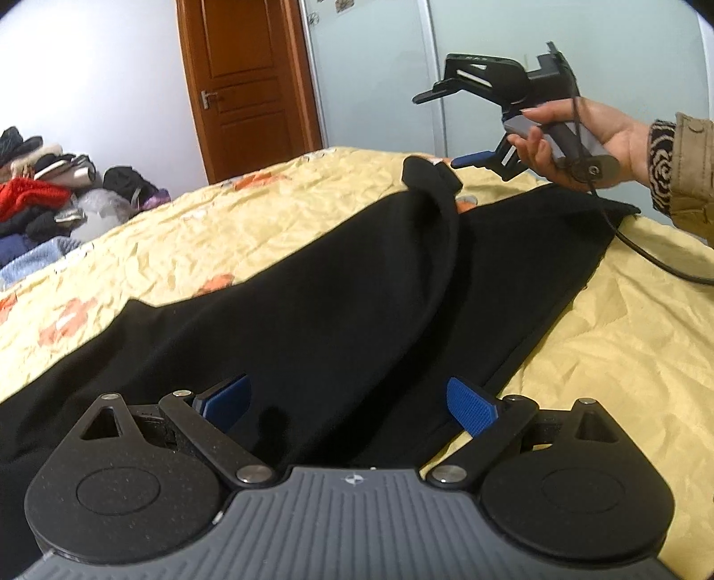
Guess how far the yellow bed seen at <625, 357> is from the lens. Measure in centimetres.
About 14.1 cm from the camera.
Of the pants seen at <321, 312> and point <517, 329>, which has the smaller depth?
Point <517, 329> is the nearer one.
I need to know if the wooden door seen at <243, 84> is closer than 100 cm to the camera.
Nope.
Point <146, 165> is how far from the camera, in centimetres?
Close to 187.0 cm.
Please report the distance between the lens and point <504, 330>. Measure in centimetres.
It's about 17.6 cm away.
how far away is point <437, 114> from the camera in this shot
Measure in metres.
0.832 m from the camera.
